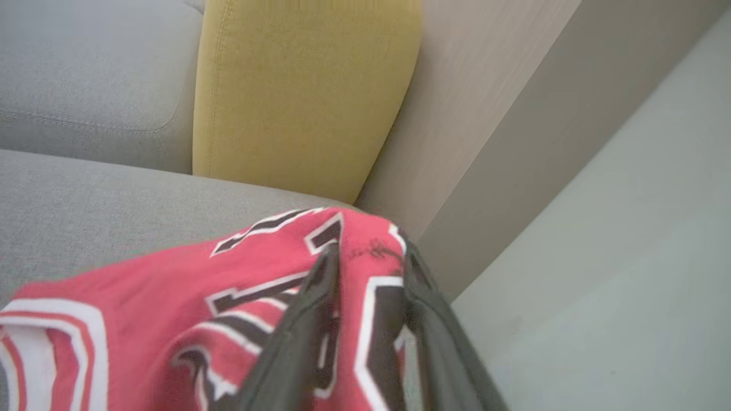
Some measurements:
How far from the camera would you say the yellow cushion seen at (302,91) is?
(A) 0.226 m
(B) 0.391 m
B
How far does the spot at (112,68) lie from the point of view of this shot?
(A) 0.968 m
(B) 0.246 m
(C) 0.488 m
(D) 1.922 m
C
Measure the spot at (368,111) to the spot at (343,141), straight line.
(A) 0.018 m
(B) 0.114 m
(C) 0.034 m
(D) 0.062 m
D
For this photo, is the spot at (282,99) or the spot at (343,141) closer to the camera?
(A) the spot at (343,141)
(B) the spot at (282,99)
B
How far off is the spot at (88,96) from whoever took this picture?
(A) 0.960 m
(B) 0.628 m
(C) 0.411 m
C
